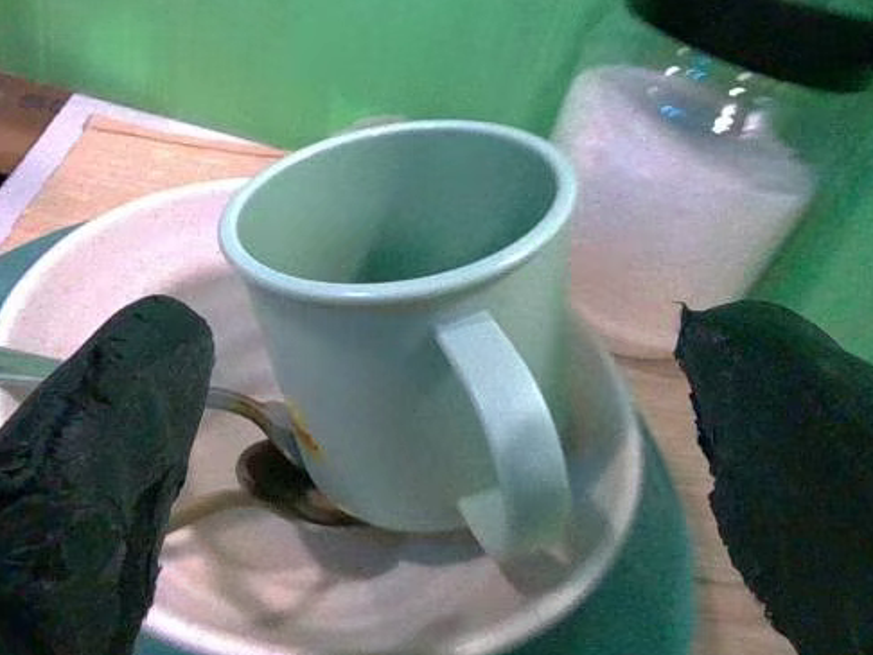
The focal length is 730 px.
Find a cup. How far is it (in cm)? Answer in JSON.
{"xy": [399, 309], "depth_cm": 13.8}
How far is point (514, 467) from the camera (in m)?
0.130
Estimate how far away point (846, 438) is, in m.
0.068
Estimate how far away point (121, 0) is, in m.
0.368
